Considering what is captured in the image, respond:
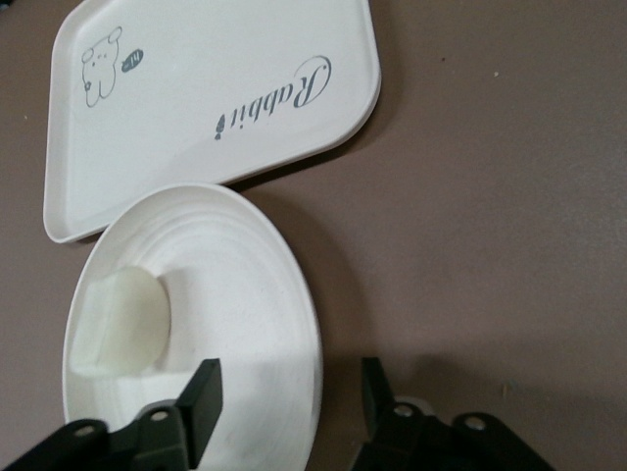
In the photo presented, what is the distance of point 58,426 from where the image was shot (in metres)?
0.293

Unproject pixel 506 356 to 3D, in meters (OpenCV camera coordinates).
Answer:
(0.074, 0.047, 0.147)

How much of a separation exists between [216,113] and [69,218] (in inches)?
6.62

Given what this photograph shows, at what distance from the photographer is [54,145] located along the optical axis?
1.079 feet

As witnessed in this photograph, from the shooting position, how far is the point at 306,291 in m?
0.179

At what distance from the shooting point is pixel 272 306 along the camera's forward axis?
0.632 feet

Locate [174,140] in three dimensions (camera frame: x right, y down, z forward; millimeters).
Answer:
(-97, -66, 259)

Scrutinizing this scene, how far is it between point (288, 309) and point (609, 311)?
13.0cm

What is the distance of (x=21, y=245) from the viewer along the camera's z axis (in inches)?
14.15

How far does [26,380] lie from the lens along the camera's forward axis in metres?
0.323

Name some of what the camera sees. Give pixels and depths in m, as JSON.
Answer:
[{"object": "bun", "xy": [122, 324], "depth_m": 0.209}]

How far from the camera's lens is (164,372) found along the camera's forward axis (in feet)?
0.745

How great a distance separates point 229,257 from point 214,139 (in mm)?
80

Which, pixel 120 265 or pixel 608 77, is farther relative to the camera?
pixel 120 265

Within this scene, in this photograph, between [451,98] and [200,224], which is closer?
[451,98]

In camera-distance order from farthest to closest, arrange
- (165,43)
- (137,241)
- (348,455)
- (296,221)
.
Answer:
(165,43), (137,241), (296,221), (348,455)

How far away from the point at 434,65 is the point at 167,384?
0.228 metres

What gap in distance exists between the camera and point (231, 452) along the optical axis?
7.61 inches
